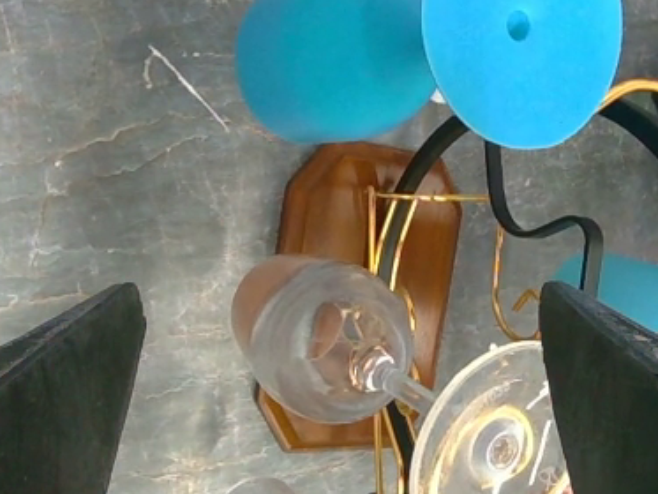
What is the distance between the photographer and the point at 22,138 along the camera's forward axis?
0.382 metres

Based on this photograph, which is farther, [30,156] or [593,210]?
[593,210]

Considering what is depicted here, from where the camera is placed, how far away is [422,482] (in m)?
0.192

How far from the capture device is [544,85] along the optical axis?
20.6 cm

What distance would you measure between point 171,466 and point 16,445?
0.379m

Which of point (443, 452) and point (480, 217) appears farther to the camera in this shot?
point (480, 217)

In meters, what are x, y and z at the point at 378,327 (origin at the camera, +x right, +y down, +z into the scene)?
(0.019, 0.030, 0.258)

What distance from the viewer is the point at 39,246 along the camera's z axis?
0.396m

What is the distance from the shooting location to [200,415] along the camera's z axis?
455 mm

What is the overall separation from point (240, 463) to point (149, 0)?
0.302 metres

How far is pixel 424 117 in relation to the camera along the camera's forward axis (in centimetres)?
48.8

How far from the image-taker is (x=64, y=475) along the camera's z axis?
110 millimetres

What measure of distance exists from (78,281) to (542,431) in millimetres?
292

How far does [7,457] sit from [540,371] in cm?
14.7

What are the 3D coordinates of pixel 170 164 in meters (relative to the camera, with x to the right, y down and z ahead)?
(-0.096, -0.050, 0.419)

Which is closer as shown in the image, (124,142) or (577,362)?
(577,362)

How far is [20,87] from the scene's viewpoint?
0.377 m
